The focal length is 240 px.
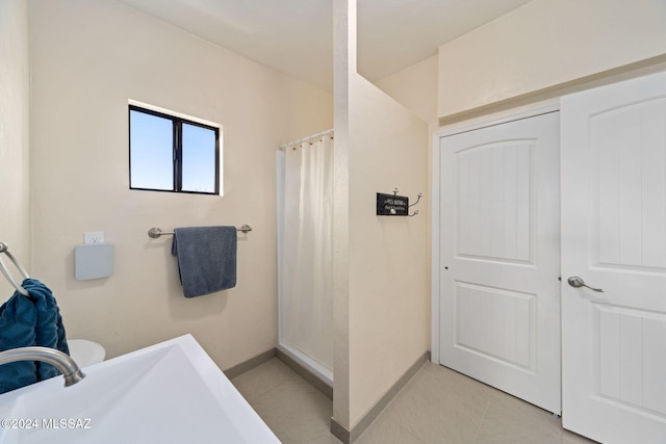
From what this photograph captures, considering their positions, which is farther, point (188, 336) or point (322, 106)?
point (322, 106)

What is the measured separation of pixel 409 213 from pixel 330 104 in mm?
1663

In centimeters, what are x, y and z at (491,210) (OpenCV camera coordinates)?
(119, -9, 182)

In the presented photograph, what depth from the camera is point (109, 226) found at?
4.79 ft

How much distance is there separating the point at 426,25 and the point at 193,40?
1.72 metres

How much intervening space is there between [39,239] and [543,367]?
3.10 meters

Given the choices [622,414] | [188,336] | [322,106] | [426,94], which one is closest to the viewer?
[188,336]

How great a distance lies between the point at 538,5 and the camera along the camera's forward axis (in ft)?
5.12

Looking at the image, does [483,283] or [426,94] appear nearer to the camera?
[483,283]

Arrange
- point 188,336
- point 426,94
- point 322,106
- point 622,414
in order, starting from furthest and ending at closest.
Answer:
point 322,106 → point 426,94 → point 622,414 → point 188,336

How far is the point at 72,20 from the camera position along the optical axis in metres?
1.35

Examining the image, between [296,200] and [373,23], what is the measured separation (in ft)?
4.74

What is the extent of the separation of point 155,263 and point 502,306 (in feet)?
8.11

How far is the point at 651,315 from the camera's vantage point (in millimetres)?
1270

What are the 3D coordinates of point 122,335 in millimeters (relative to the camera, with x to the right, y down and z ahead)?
(-1309, 705, 1505)

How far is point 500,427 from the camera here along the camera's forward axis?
1.48 metres

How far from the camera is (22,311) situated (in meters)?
0.61

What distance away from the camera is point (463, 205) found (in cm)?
196

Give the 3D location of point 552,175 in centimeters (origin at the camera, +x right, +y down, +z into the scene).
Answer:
(144, -31, 159)

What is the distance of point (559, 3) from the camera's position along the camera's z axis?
1.50 metres

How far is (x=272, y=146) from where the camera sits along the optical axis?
2.19 metres

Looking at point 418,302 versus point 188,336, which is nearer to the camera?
point 188,336

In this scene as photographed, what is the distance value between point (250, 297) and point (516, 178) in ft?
7.43
